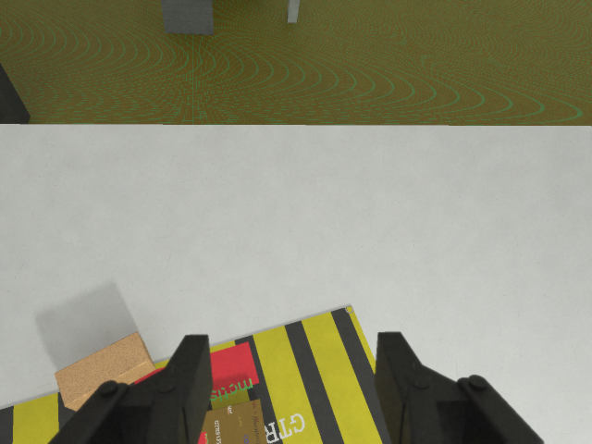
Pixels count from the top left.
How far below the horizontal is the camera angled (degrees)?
56
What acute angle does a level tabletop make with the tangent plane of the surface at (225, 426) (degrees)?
0
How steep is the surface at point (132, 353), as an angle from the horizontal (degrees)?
0
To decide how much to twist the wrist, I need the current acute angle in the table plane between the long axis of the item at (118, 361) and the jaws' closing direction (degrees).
32
